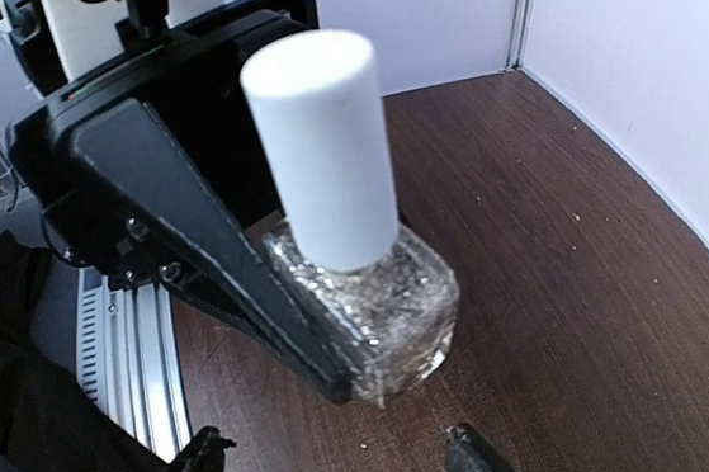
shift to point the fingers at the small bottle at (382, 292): Right by 0.7 centimetres / up by 5.0 centimetres.
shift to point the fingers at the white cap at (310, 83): Left by 0.4 centimetres / up by 8.2 centimetres.
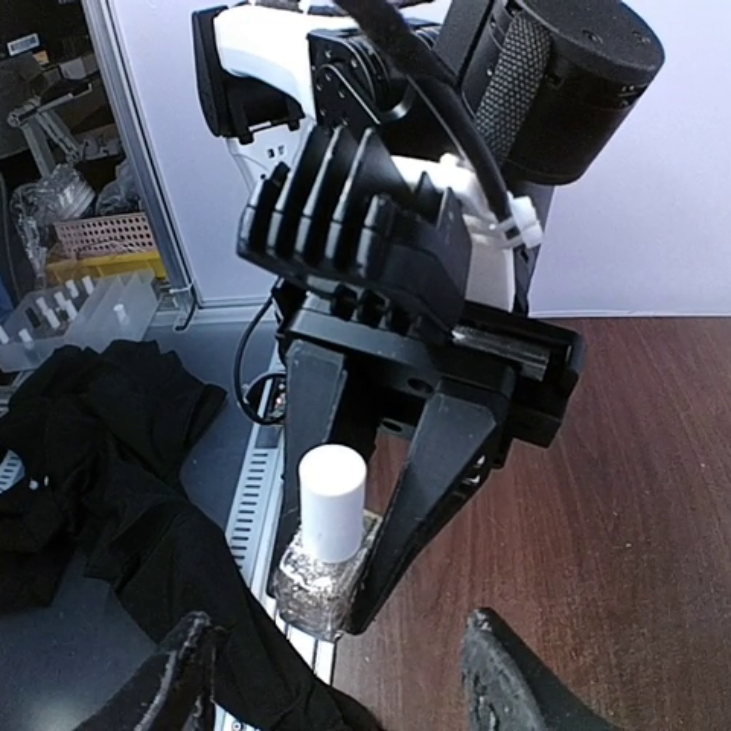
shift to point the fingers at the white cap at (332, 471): Left by 0.2 centimetres / up by 1.7 centimetres.
